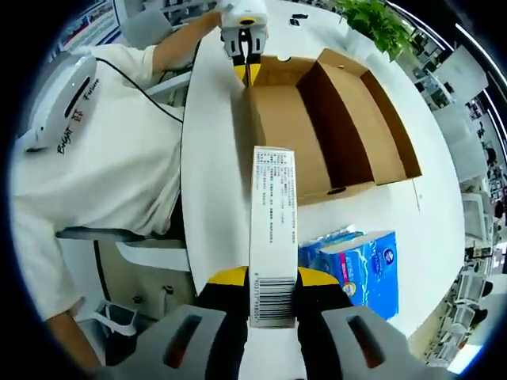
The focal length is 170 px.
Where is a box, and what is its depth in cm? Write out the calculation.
Pixel: (273, 223)
Opposite edges: (250, 237), (296, 237)
Span in pixels = 296 − 250 = 46 px
Real span ≈ 2.6 cm
Distance = focal length × real span / span in pixels = 170 × 2.6 / 46 = 9.6 cm
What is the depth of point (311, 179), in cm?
29.4
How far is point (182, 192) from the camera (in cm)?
26.0
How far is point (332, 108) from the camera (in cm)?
27.3
